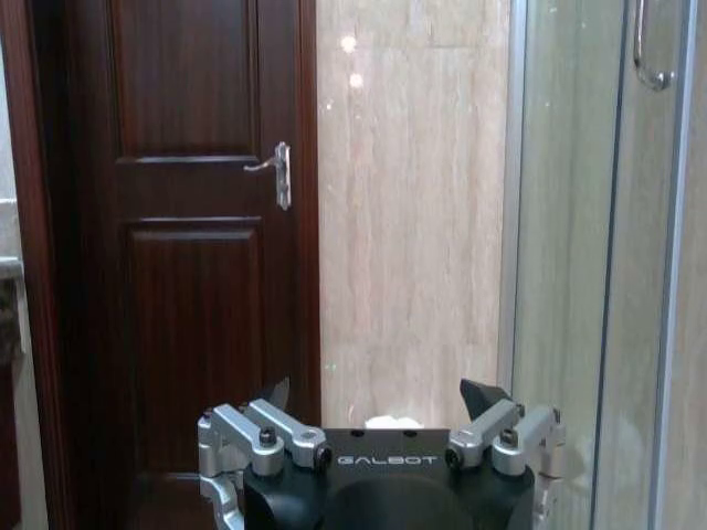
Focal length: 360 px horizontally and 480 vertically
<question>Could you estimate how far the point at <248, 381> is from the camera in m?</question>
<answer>about 1.147 meters</answer>
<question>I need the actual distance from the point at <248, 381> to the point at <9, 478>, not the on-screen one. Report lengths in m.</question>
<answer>about 0.701 meters</answer>
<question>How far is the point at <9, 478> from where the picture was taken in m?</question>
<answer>about 1.053 meters</answer>
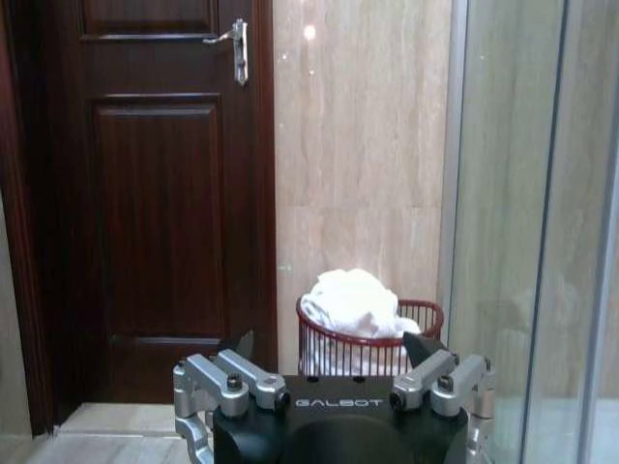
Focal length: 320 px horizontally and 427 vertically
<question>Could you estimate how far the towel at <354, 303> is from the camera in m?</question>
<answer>about 0.752 meters</answer>
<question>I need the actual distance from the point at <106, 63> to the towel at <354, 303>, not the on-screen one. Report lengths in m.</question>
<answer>about 0.970 meters</answer>
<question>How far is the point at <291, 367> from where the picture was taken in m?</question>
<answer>about 1.015 meters</answer>
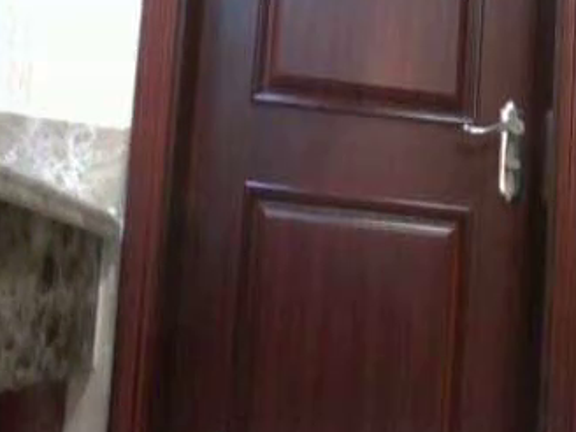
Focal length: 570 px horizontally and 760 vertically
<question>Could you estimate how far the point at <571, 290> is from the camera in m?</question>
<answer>about 0.942 meters</answer>
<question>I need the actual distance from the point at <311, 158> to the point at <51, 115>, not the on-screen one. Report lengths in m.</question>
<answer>about 0.477 meters</answer>
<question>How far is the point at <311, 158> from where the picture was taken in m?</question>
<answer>about 1.128 meters</answer>
